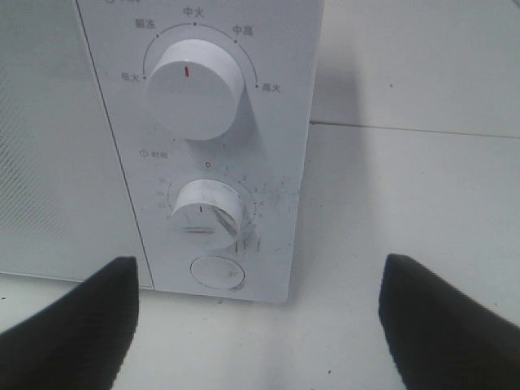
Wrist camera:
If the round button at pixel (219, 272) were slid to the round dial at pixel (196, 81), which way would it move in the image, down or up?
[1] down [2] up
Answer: 2
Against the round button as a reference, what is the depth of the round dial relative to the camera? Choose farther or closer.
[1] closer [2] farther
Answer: 1
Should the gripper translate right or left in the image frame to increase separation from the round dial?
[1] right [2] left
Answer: 1
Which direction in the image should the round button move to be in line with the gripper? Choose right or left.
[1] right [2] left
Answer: 1
